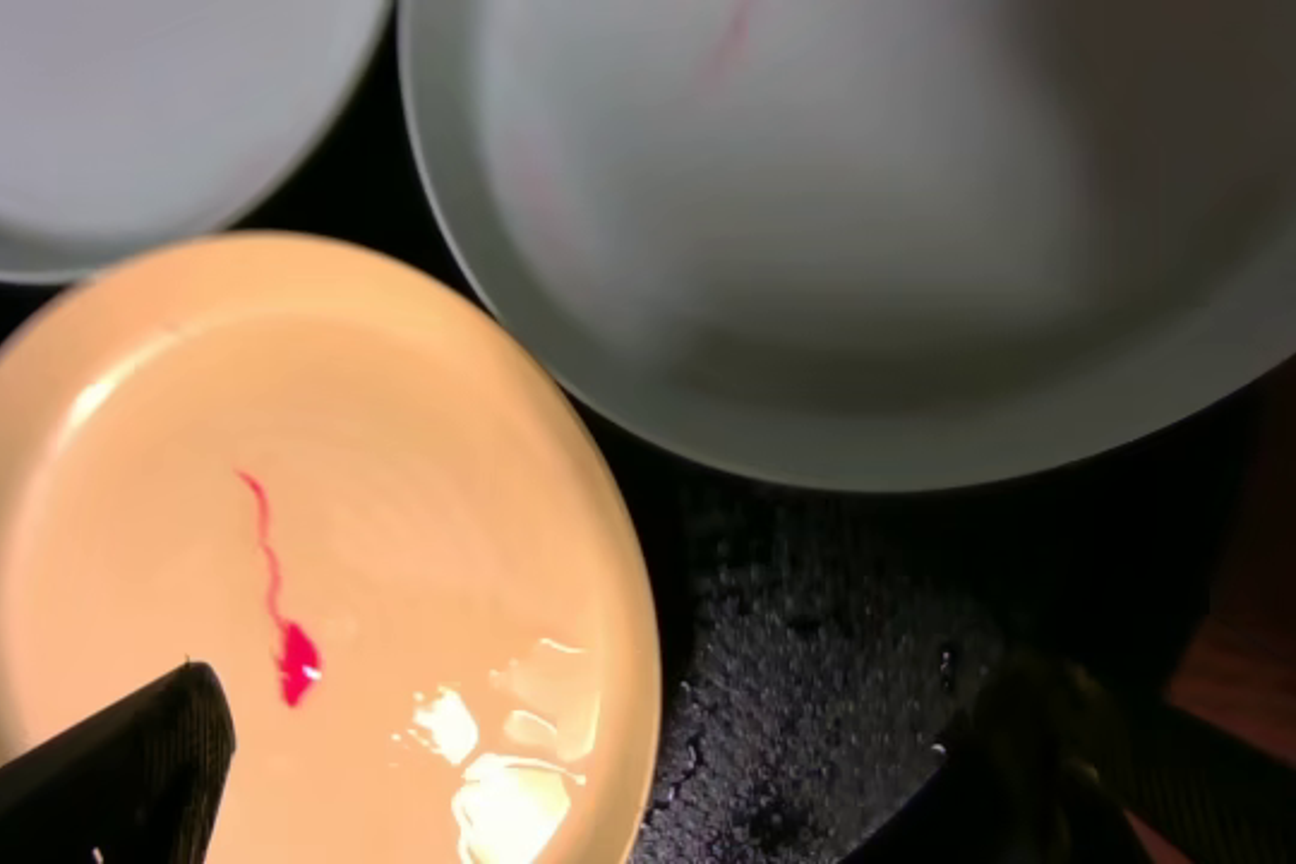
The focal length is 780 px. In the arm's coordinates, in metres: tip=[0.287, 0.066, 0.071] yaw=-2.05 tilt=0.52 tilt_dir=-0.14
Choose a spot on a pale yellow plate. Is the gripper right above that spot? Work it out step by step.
Pale yellow plate: at (262, 356)
Spot straight below the gripper: (647, 620)
Gap right in the image ~ -0.093 m
Gap up in the image ~ 0.057 m
Image right, in the arm's axes = (cos(yaw), sin(yaw)) = (cos(-2.05), sin(-2.05)) = (-0.461, -0.887)
Image up, in the arm's axes = (-sin(yaw), cos(yaw)) = (0.887, -0.461)
Move = gap right * image right + gap up * image up = -0.093 * (-0.461, -0.887) + 0.057 * (0.887, -0.461) = (0.093, 0.056) m
New position = tip + move = (0.287, 0.066) + (0.093, 0.056) = (0.380, 0.122) m
Distance to move = sqrt(0.093**2 + 0.056**2) = 0.109 m
Lined up (within 0.02 m)? 0.109 >= 0.02, so no
